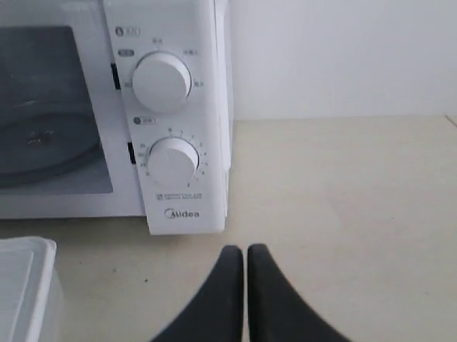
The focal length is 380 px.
- What does the arm have to do, in the gripper's frame, to bring its fingertips to the white plastic container at x=32, y=299?
A. 16 centimeters to the right, then 13 centimeters down, then 14 centimeters forward B. 16 centimeters to the right, then 13 centimeters up, then 14 centimeters forward C. 16 centimeters to the left, then 13 centimeters up, then 14 centimeters forward D. 16 centimeters to the left, then 13 centimeters down, then 14 centimeters forward
- D. 16 centimeters to the left, then 13 centimeters down, then 14 centimeters forward
